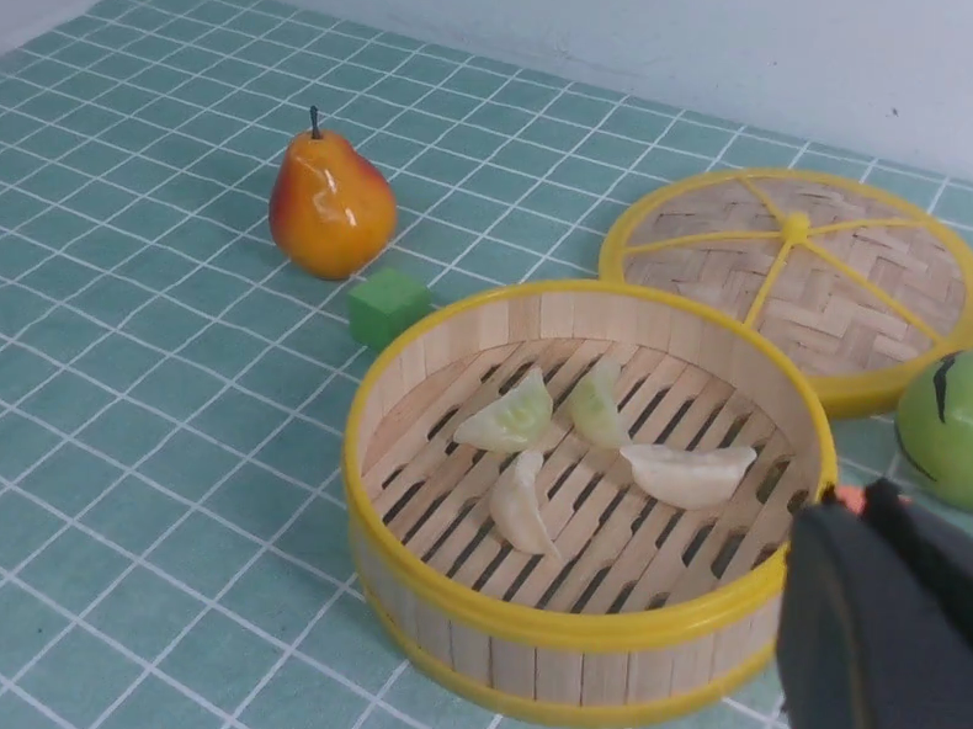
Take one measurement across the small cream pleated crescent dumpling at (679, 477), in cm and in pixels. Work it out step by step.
True size ~ 4.9 cm
Edge pixels: (633, 477), (743, 477)
Apparent size = 743 - 633 = 110 px
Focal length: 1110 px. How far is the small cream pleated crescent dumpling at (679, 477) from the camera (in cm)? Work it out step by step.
Distance from the camera = focal length * true size / apparent size = 1110 * 4.9 / 110 = 49.4 cm
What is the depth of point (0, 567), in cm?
55.9
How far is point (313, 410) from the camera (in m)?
0.631
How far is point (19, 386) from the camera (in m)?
0.666
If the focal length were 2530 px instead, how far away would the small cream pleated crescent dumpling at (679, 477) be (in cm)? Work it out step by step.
Distance from the camera = focal length * true size / apparent size = 2530 * 4.9 / 110 = 112.7 cm
